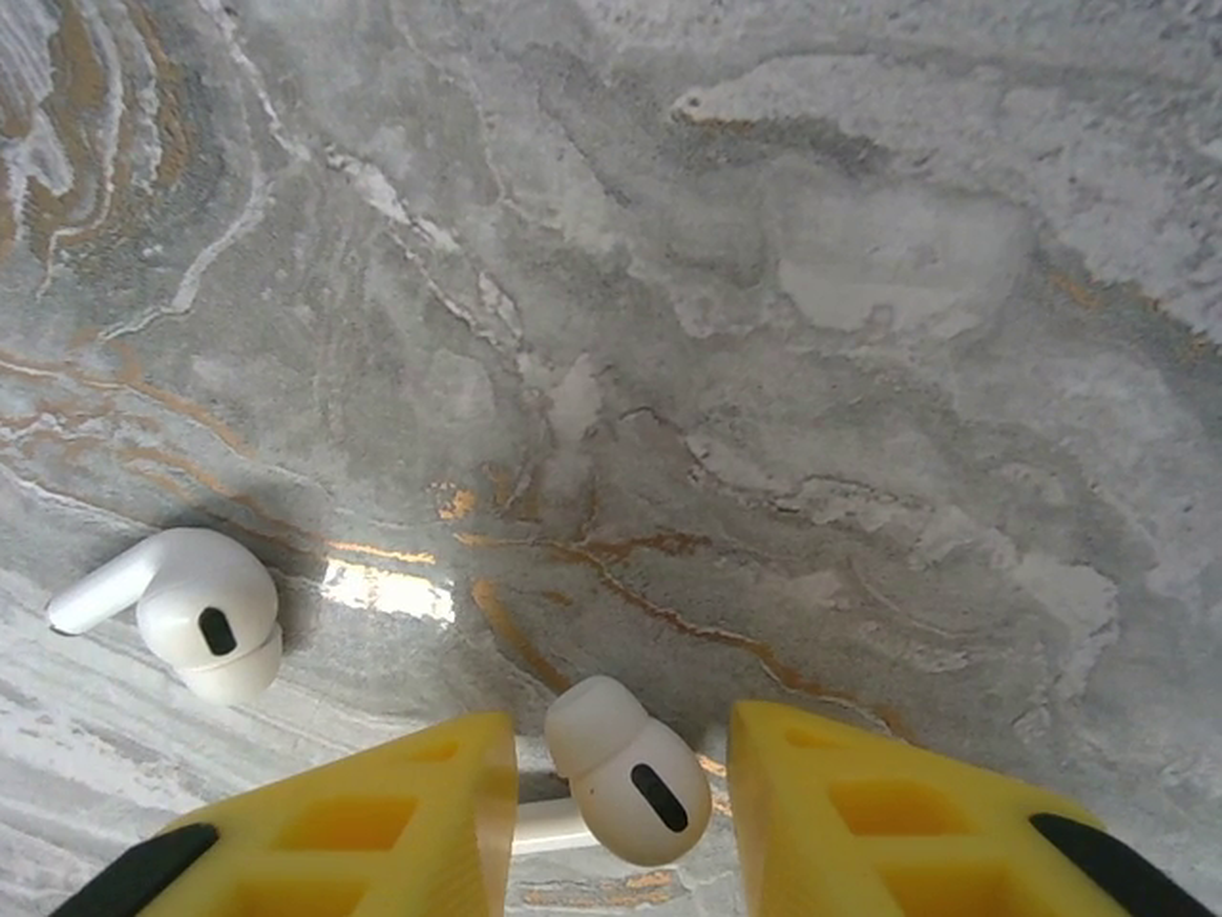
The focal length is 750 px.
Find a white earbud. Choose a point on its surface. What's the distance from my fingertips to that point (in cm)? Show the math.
Where the fingertips would meet: pixel (621, 741), depth ≈ 9.3 cm
White earbud: pixel (201, 593), depth ≈ 8.5 cm
Ahead = object depth − fingertip depth = 8.5 − 9.3 = -0.8 cm
Right of the fingertips ≈ -4.8 cm
Down from the fingertips ≈ -2.0 cm
Total distance = √(ahead² + right² + down²) = √((-0.8)² + (-4.8)² + (-2.0)²) = 5.3 cm
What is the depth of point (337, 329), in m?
0.09
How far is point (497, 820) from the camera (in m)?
0.08
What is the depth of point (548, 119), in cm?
7.8
